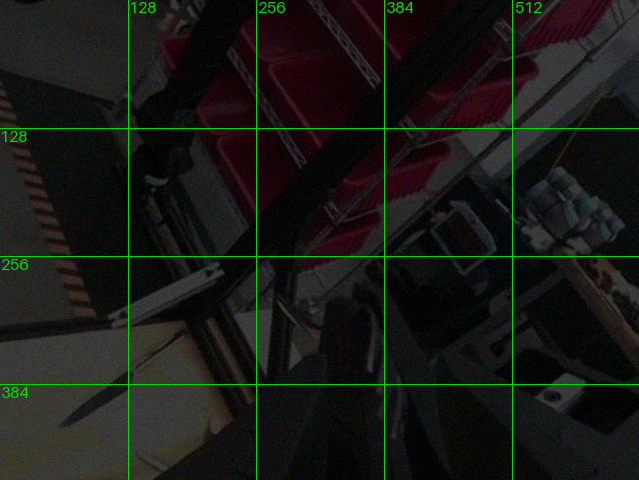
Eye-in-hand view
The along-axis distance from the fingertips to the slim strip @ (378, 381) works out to 2.0 cm.
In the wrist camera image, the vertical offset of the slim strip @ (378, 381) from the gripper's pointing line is 1.4 cm down.
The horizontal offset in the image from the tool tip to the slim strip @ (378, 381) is 0.3 cm right.
